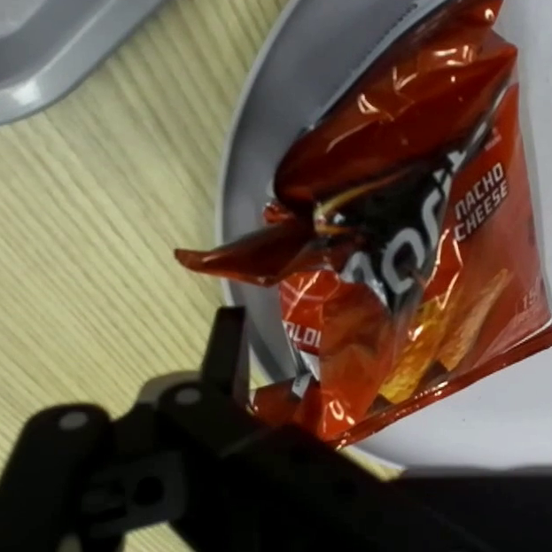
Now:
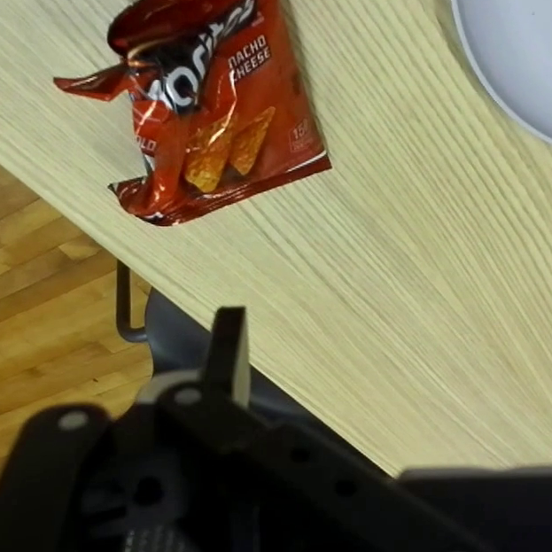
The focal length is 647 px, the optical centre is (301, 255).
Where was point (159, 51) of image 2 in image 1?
moved
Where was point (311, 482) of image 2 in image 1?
on the gripper
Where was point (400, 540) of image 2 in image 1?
on the gripper
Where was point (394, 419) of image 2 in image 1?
out of view
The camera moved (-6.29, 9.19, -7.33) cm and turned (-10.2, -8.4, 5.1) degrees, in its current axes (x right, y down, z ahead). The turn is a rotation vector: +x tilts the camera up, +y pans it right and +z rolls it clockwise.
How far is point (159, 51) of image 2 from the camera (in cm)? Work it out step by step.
Match in image 1: it moved, so can't triangulate
Depth by eye ≈ 25.7 cm
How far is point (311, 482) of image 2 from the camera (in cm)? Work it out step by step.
Match in image 1: it moves with the camera, so can't triangulate
Depth by eye ≈ 8.5 cm
